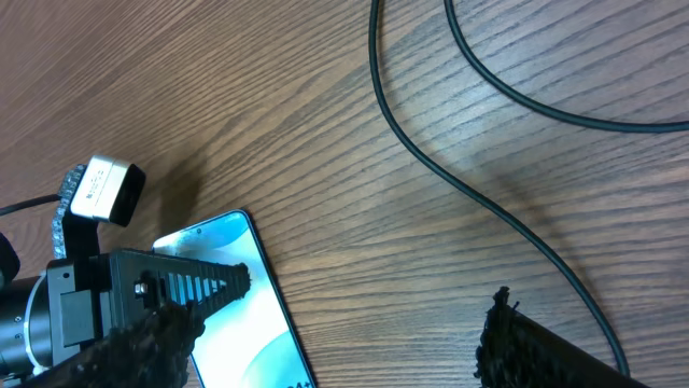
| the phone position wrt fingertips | 7.7 cm left, 16.8 cm down, 13.1 cm forward |
